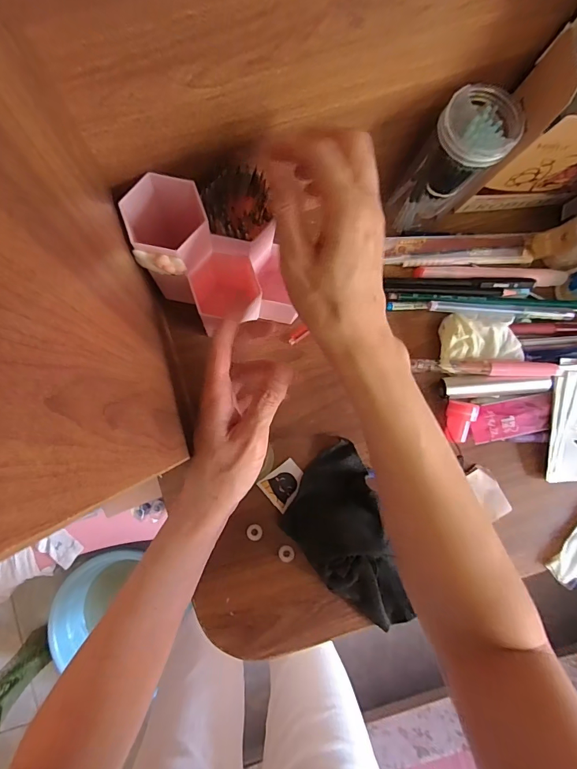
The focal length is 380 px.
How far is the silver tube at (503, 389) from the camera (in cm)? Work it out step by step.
Edge pixels: (441, 387), (551, 387)
Actual size ≈ 10.0 cm
Size in pixels = 551 - 441 = 110 px
Depth = focal length × actual size / size in pixels = 380 × 10.0 / 110 = 34.5 cm
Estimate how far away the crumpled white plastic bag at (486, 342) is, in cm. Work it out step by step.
Edge pixels: (440, 348), (521, 344)
Actual size ≈ 7.6 cm
Size in pixels = √((521 - 440)² + (348 - 344)²) = 81 px
Depth = focal length × actual size / size in pixels = 380 × 7.6 / 81 = 35.7 cm
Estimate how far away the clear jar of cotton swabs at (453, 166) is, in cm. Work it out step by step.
Edge pixels: (497, 86), (399, 234)
Actual size ≈ 15.0 cm
Size in pixels = √((497 - 399)² + (234 - 86)²) = 178 px
Depth = focal length × actual size / size in pixels = 380 × 15.0 / 178 = 32.0 cm
